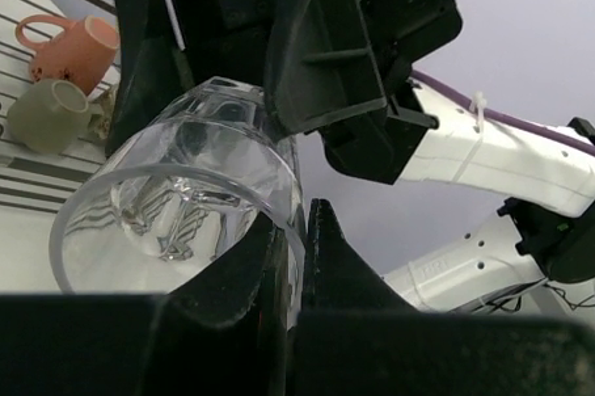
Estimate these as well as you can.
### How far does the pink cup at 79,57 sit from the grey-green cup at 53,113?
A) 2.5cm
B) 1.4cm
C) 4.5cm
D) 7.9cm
D) 7.9cm

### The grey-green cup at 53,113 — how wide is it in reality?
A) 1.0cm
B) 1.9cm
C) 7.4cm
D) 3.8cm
C) 7.4cm

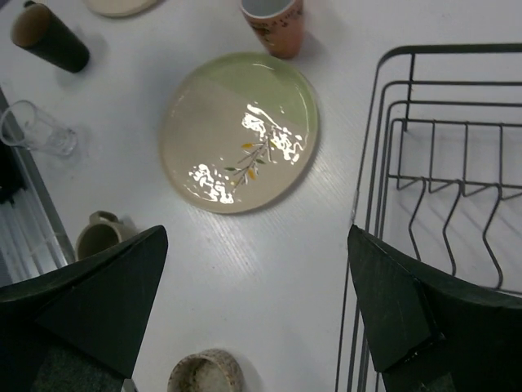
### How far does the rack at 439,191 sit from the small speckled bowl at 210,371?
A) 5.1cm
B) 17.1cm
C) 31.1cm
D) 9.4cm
C) 31.1cm

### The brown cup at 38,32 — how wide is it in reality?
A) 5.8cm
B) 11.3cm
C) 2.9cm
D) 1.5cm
A) 5.8cm

